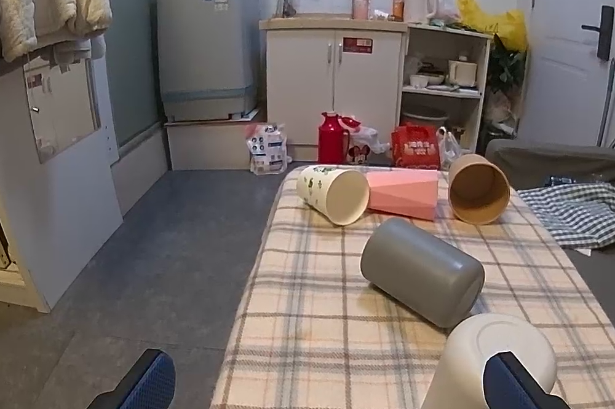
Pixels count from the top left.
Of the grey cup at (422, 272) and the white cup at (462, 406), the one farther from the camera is the grey cup.
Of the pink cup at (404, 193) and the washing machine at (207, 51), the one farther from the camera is the washing machine.
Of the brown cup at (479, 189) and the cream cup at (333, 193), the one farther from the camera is the brown cup.
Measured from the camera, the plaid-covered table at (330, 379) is 28.5cm away.
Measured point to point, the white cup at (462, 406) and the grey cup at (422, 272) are 15.3cm apart.
